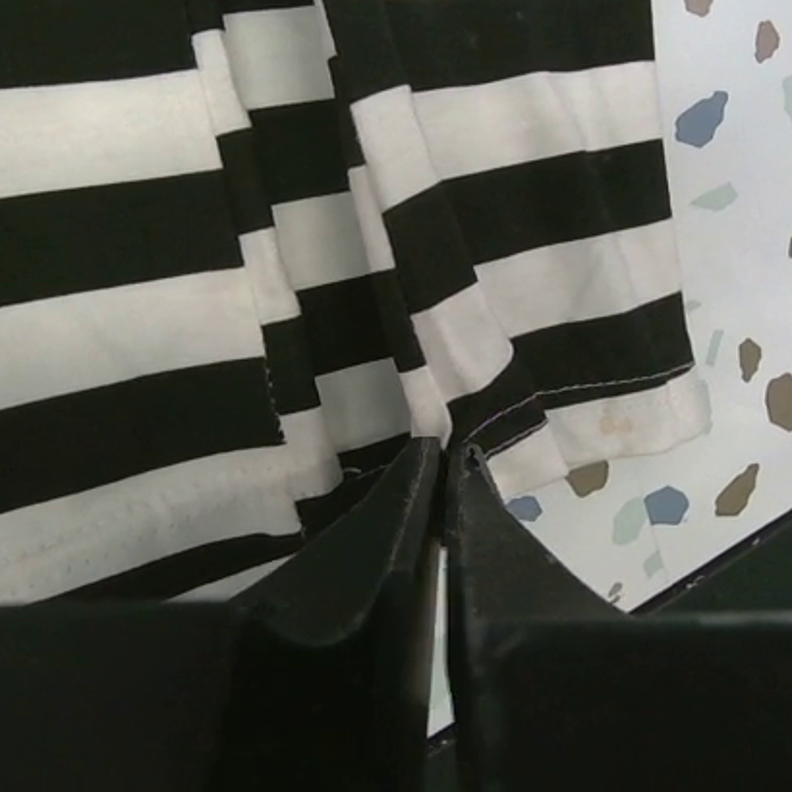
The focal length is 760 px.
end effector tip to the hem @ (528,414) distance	2.4 cm.
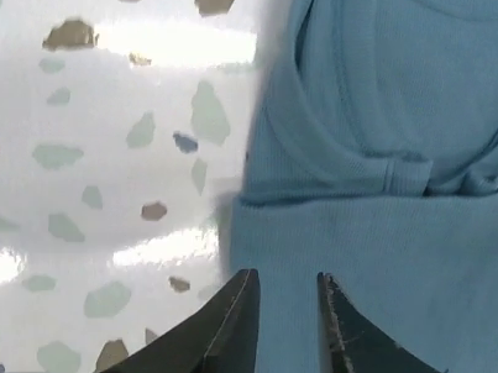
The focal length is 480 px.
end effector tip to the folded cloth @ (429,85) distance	14.2 cm.
